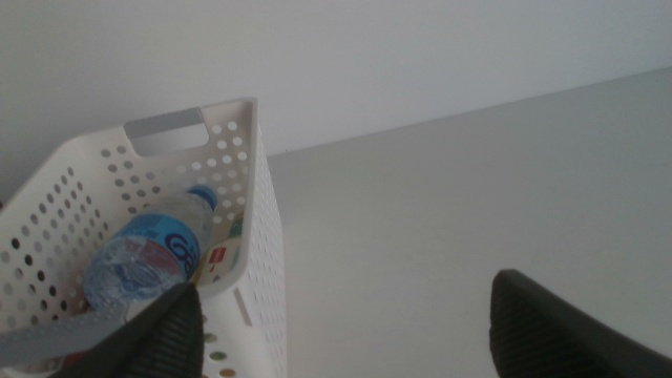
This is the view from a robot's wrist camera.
### Tell which is farther away: pixel (x=460, y=124) or the green-white label @ (x=223, y=252).
Pixel (x=460, y=124).

### Where along the depth axis is pixel (x=62, y=214), counting from the camera?
407 mm.

### Pick the nearer of pixel (x=90, y=112) and pixel (x=399, y=259).
Pixel (x=399, y=259).

### Looking at this photo, what's the depth of pixel (x=523, y=162)?
532 mm.

### Less than 900 mm between the lens and pixel (x=443, y=246)? (Y/N)
Y.

